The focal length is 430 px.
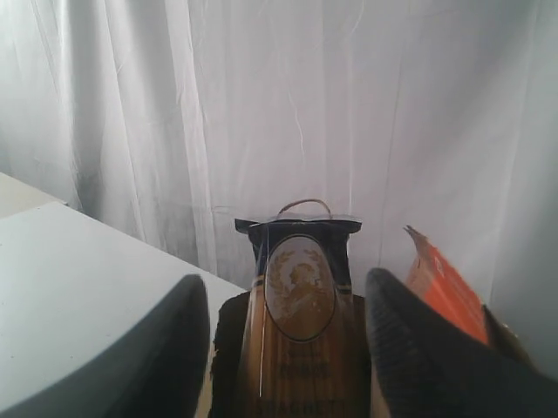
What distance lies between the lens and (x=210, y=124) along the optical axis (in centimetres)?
82.9

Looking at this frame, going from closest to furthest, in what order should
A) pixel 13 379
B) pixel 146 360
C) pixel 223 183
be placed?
pixel 146 360 → pixel 13 379 → pixel 223 183

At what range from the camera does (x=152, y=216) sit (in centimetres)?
107.5

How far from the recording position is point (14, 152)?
150.8 centimetres

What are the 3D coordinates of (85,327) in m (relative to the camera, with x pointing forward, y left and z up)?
(0.666, 0.295, -0.212)

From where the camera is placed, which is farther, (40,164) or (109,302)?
(40,164)

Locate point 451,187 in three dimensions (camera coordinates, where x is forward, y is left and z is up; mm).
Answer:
(550, -221, 3)

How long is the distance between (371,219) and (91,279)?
0.515m

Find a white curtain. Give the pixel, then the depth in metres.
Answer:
(262,104), 0.724 metres

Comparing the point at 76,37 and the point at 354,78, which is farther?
the point at 76,37

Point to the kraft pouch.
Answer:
(445, 293)

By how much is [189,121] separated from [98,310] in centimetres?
39.0

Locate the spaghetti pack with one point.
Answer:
[300,348]

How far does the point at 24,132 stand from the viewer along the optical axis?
1399 millimetres

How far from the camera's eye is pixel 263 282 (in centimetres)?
28.8

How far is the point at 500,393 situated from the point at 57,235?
3.388 feet

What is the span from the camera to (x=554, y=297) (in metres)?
0.502

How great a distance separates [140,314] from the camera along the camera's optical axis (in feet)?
2.271

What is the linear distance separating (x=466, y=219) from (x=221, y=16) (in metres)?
0.496

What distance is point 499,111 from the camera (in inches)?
19.09
